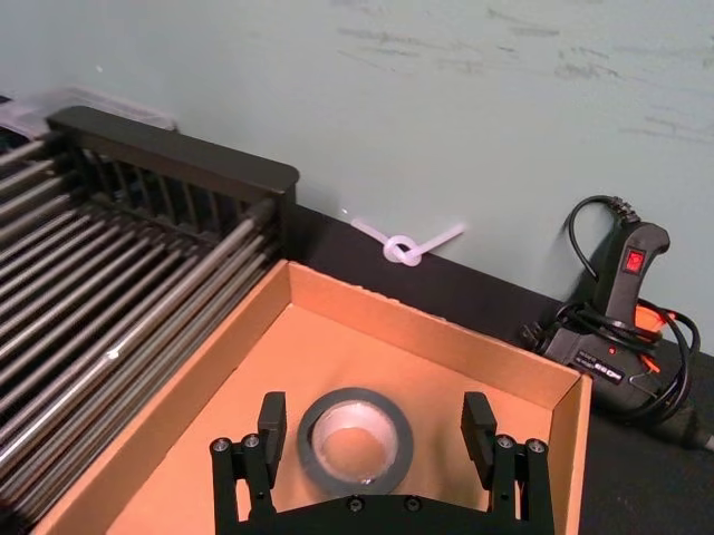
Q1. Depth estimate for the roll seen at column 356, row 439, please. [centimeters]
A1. around 25.4 centimeters

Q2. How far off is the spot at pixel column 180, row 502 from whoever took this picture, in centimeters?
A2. around 22.4 centimeters

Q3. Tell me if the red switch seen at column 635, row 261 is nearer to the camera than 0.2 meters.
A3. nope

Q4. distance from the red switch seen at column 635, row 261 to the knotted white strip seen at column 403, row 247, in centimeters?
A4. around 17.2 centimeters

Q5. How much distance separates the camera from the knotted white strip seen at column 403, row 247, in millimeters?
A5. around 371 millimeters

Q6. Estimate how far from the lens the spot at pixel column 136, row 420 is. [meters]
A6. around 0.215 meters

